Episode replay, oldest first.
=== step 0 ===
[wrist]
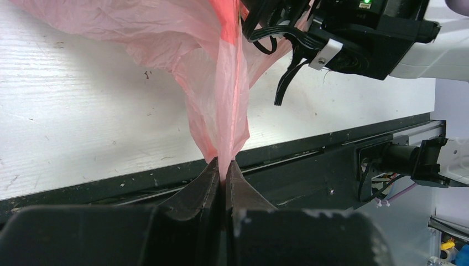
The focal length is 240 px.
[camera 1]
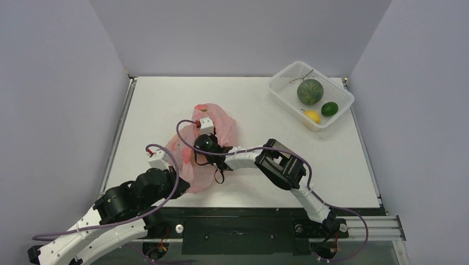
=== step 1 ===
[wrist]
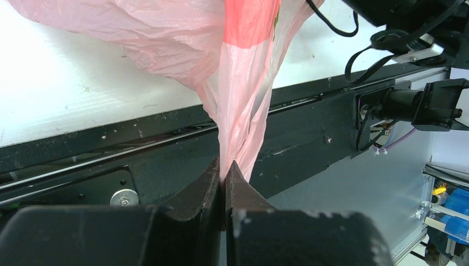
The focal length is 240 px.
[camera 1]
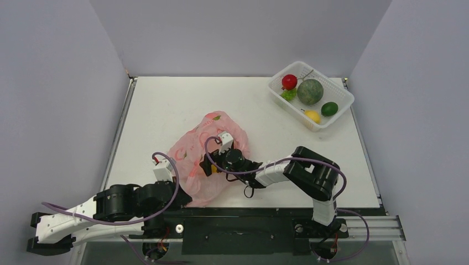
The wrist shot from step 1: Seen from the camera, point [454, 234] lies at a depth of 70.0 centimetres.
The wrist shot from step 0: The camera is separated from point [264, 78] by 35.1 centimetres.
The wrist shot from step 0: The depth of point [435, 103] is 66.8 centimetres.
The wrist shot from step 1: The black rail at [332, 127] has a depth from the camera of 43.5 centimetres.
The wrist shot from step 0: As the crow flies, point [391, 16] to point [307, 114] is 25.0 centimetres.
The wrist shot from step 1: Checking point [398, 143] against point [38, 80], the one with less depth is point [38, 80].
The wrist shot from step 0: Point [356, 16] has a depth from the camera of 16.3 centimetres.
